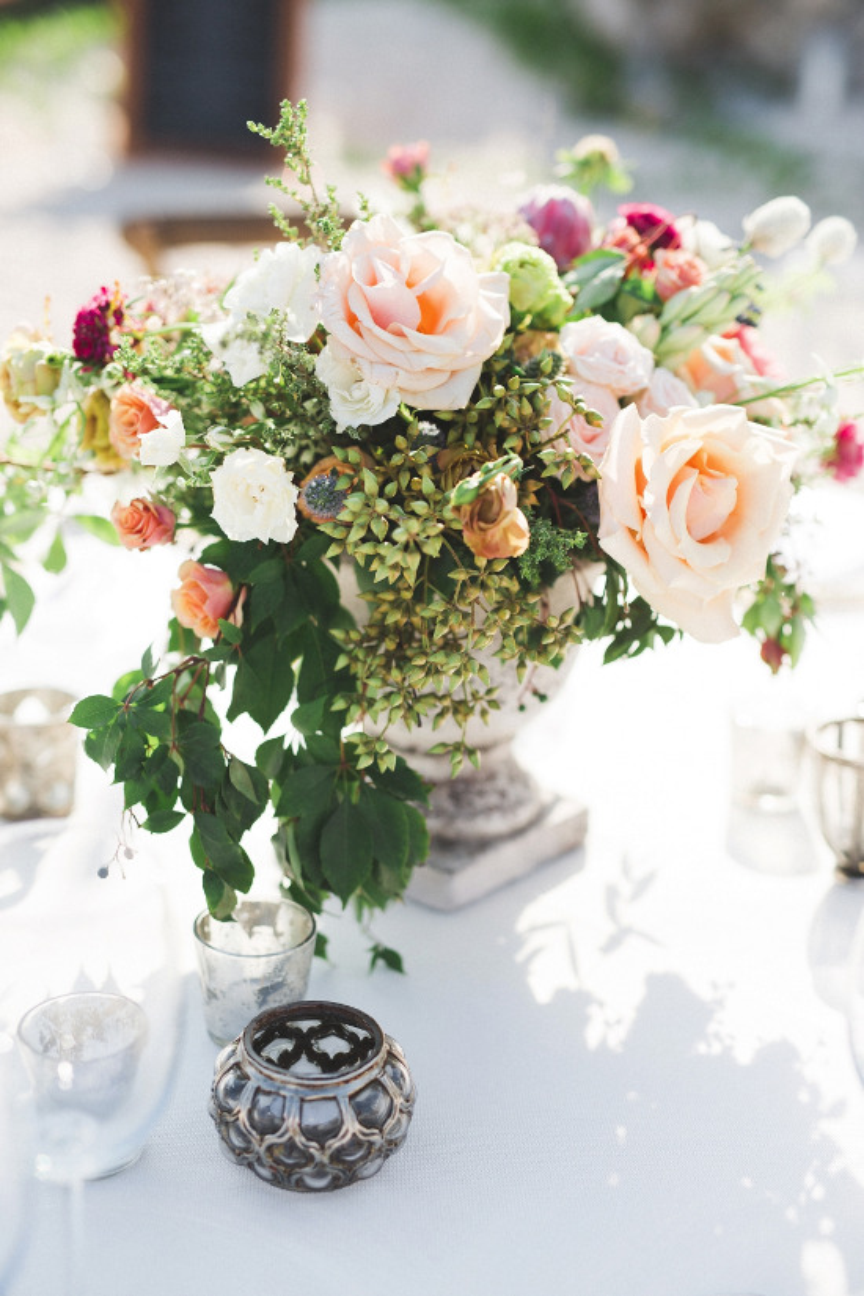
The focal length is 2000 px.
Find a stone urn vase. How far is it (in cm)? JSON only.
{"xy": [490, 792], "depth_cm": 115.6}
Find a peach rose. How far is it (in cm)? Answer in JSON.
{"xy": [693, 509], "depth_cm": 93.1}
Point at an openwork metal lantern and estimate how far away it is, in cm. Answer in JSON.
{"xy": [311, 1097], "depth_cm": 87.7}
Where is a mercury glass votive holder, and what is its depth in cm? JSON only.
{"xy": [252, 962], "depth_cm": 96.9}
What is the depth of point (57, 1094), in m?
0.82
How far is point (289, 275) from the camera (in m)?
0.96
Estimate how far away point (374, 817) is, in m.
0.97
